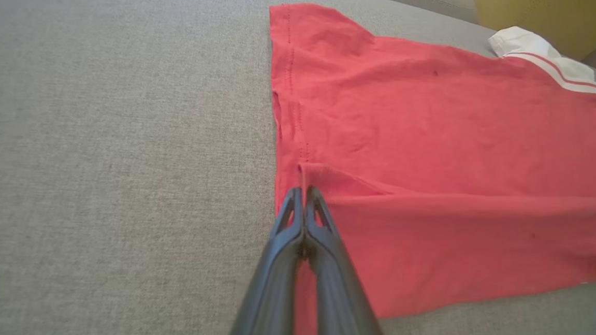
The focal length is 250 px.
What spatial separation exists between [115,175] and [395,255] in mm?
167

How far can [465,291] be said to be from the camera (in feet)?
0.50

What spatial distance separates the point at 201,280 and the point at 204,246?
0.02 m

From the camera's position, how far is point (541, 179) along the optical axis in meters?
0.21

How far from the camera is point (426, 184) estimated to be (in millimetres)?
177

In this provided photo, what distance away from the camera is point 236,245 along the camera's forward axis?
0.14 m

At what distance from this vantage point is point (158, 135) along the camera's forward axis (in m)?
0.16

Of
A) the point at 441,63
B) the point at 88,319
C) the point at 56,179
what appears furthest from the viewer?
the point at 441,63

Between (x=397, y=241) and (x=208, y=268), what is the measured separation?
10.9 cm

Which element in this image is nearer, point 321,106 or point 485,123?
point 321,106

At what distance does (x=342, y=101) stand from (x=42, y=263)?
0.20 metres

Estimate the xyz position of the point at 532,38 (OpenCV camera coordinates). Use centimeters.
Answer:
(29.2, -16.2, 29.8)

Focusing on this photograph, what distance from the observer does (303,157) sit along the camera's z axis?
6.32 inches

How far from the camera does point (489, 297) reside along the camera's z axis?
0.15 metres

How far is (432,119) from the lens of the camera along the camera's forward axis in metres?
0.21

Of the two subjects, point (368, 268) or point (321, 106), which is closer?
point (368, 268)

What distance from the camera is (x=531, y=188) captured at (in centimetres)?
19.8

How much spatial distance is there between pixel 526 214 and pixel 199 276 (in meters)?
0.21

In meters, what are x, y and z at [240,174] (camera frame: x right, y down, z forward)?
(-0.035, 0.004, 0.155)

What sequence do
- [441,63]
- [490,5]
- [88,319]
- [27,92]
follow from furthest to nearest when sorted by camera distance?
[490,5] → [441,63] → [27,92] → [88,319]

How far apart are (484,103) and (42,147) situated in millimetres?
344

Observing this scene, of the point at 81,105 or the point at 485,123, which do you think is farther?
the point at 485,123

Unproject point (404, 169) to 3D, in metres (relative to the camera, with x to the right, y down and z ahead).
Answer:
(0.076, 0.001, 0.179)
